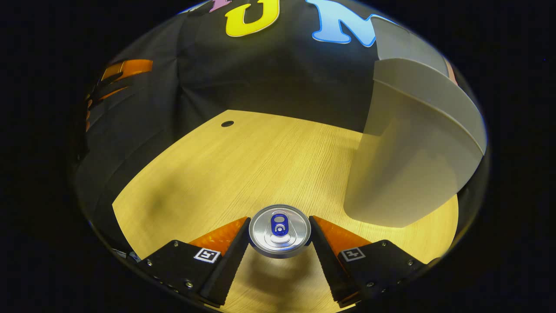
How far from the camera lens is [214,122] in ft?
1.81

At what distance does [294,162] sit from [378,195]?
0.731 ft

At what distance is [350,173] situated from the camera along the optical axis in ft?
0.98

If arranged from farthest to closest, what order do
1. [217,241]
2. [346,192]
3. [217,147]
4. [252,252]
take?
[217,147] > [346,192] > [252,252] > [217,241]

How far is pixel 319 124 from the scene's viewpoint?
485 millimetres

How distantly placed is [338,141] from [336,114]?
12.7 centimetres

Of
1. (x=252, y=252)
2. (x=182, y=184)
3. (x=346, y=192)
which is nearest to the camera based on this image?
(x=252, y=252)

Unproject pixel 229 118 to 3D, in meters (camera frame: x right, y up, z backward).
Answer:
(-0.225, 0.219, -0.572)

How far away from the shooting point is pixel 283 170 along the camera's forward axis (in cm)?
32.8

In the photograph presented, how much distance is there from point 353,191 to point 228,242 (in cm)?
20.1

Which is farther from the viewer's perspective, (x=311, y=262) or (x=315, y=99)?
(x=315, y=99)

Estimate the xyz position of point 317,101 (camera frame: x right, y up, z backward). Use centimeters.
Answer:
(13.5, 23.4, -43.5)

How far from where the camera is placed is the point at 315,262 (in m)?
0.17

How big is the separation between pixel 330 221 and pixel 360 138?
33.6cm

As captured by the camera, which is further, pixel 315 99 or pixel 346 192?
pixel 315 99

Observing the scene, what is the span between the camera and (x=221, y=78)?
0.48 metres

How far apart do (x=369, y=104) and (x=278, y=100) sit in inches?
13.45

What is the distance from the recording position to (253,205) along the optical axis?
261mm

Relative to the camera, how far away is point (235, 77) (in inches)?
18.20

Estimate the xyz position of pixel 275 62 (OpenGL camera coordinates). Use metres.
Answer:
(-0.012, 0.384, -0.363)

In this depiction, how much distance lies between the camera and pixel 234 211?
0.25 metres

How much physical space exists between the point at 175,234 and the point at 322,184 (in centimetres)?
36.1

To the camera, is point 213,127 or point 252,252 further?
point 213,127
